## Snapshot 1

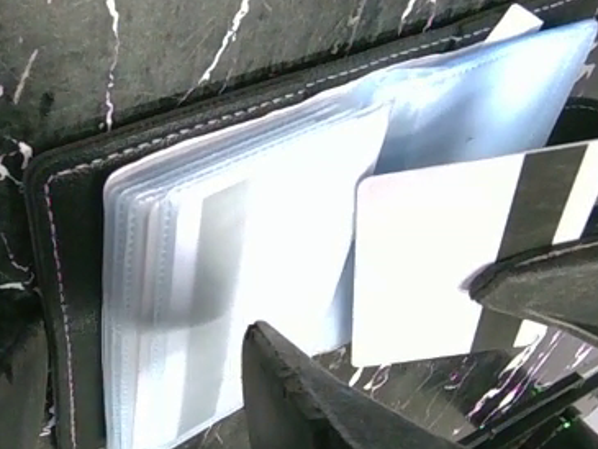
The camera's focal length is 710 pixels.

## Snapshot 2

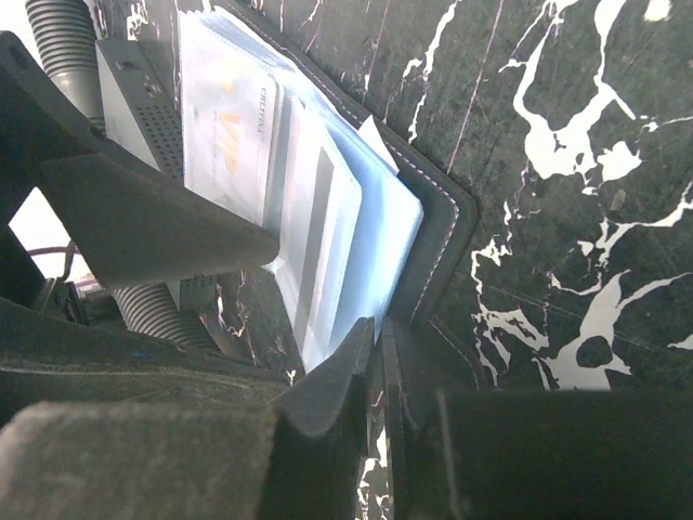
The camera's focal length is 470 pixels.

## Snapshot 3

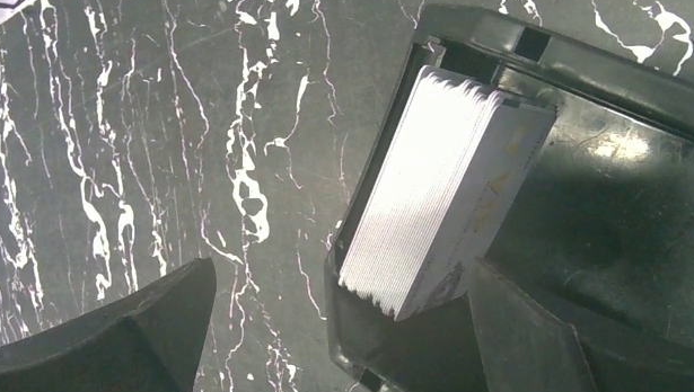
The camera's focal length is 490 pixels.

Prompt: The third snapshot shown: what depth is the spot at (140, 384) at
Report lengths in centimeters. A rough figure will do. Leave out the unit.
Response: 9

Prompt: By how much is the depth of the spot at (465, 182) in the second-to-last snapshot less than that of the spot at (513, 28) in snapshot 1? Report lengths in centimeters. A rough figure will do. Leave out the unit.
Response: 6

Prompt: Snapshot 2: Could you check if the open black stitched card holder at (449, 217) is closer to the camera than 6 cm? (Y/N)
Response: N

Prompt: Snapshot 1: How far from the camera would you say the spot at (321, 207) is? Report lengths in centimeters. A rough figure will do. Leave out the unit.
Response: 16

